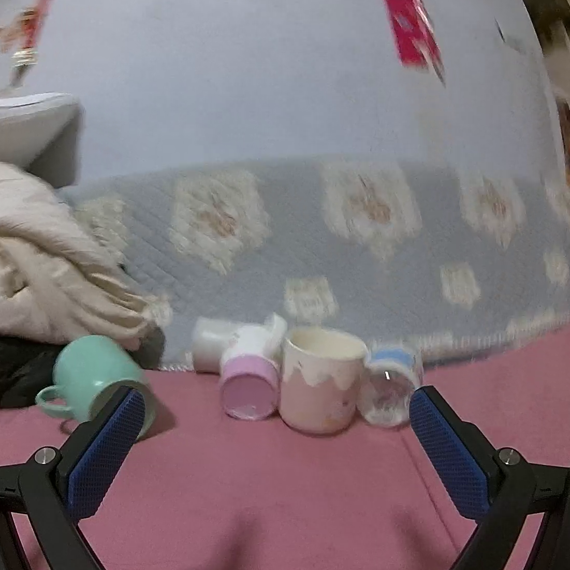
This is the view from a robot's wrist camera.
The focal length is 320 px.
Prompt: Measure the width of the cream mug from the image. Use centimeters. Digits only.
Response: 7.5

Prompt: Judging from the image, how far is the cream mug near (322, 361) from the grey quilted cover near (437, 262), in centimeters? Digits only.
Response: 38.0

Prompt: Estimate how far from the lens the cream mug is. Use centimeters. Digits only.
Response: 27.8

